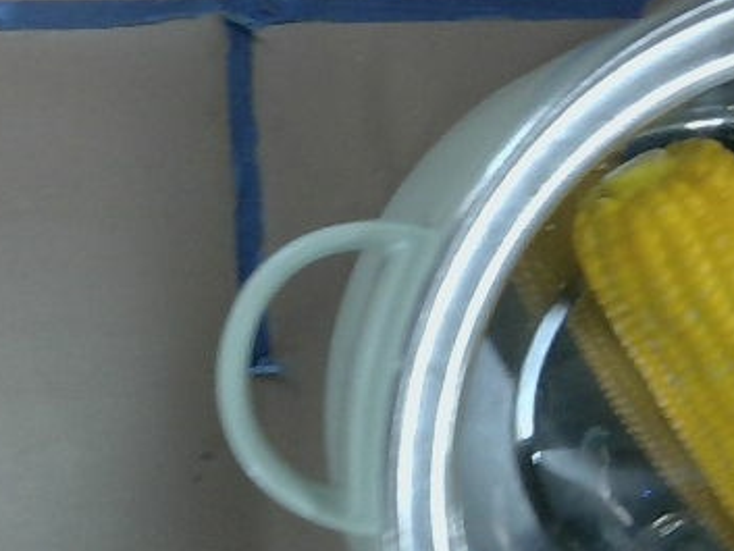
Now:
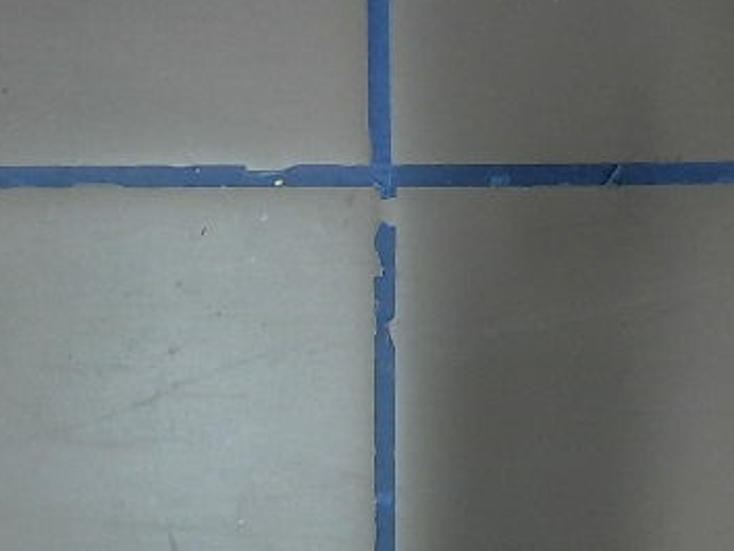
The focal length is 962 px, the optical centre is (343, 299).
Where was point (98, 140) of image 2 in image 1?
out of view
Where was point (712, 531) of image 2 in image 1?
out of view
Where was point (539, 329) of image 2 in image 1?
out of view
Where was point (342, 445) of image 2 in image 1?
out of view
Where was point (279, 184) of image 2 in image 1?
out of view
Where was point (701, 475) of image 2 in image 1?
out of view
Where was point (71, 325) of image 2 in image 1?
out of view
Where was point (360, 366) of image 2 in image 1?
out of view
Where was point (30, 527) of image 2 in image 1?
out of view
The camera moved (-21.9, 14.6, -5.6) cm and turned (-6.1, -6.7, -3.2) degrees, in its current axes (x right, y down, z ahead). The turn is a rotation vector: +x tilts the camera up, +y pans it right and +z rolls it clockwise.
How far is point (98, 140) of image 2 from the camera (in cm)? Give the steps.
Match in image 1: out of view, so can't triangulate
Depth ≈ 44.3 cm
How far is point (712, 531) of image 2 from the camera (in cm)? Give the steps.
Match in image 1: out of view, so can't triangulate
Depth ≈ 45.8 cm
